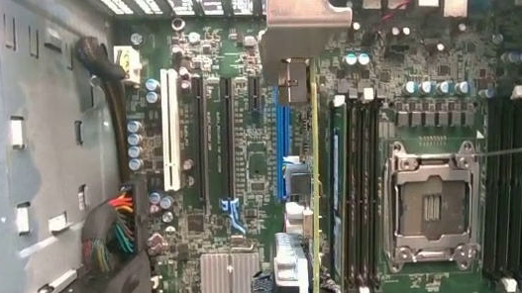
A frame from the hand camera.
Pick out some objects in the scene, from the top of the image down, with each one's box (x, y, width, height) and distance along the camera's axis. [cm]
1. white PCI slot: [160, 69, 21, 122], 27.5 cm
2. black RAM slot: [191, 77, 17, 131], 28.1 cm
3. black RAM slot: [248, 77, 13, 36], 28.2 cm
4. black RAM slot: [220, 78, 15, 121], 29.1 cm
5. blue PCIe slot: [273, 87, 17, 113], 28.6 cm
6. black RAM slot: [483, 99, 18, 180], 29.8 cm
7. black RAM slot: [346, 102, 14, 189], 30.0 cm
8. black RAM slot: [367, 102, 12, 187], 30.1 cm
9. black RAM slot: [358, 105, 14, 181], 29.2 cm
10. black RAM slot: [328, 107, 10, 167], 29.7 cm
11. multicolored wire bundle: [81, 190, 55, 82], 22.9 cm

